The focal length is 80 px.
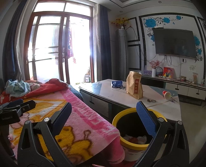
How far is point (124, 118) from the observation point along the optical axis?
1.272 feet

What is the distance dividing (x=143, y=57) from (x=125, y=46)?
0.609 metres

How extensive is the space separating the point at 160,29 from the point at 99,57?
6.205ft

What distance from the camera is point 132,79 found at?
2.408 feet

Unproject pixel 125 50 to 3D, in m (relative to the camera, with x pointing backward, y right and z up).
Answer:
(-2.112, 0.656, 0.909)

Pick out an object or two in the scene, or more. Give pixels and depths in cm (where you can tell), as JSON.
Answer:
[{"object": "tipped red paper cup", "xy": [166, 95], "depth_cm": 59.5}, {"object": "cabinet", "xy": [186, 88]}, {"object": "yellow-rimmed black trash bin", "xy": [116, 119], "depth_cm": 34.7}, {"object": "blue packet", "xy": [117, 83], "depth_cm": 109.6}, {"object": "brown paper bag", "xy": [134, 84], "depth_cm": 69.7}, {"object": "low white table", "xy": [167, 109], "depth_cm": 45.0}]

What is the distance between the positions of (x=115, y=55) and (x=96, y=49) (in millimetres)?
689

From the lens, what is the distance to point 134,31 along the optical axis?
2.014 m

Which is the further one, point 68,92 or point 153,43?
point 153,43

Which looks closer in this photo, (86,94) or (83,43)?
(86,94)

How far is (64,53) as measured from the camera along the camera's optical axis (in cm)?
159.6

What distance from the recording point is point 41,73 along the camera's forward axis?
1.330 metres

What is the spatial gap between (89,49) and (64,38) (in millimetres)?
783

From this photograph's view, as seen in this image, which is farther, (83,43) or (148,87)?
(83,43)

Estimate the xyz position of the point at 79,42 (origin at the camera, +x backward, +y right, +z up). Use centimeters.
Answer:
(-235.0, -80.3, 132.5)

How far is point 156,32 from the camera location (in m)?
1.467

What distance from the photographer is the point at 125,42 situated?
6.737ft

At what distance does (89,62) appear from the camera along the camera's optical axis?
218.9cm
